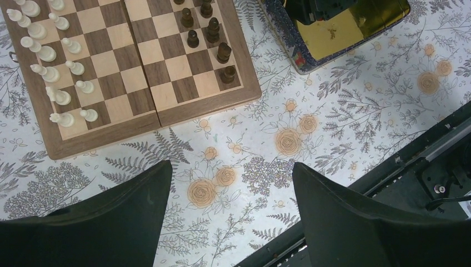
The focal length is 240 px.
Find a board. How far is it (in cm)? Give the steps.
Position in the image: (154, 77)
Edges: (25, 82), (237, 17)
Apparent span = √((237 - 25)² + (82 - 17)²) = 222 px
Actual span ≈ 28.8 cm
Distance = focal length × actual span / apparent span = 240 × 28.8 / 222 = 31.1 cm
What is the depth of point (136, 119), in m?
0.310
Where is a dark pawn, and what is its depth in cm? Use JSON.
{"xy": [193, 41], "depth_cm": 30.9}
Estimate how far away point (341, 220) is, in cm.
8.2
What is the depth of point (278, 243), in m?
0.352
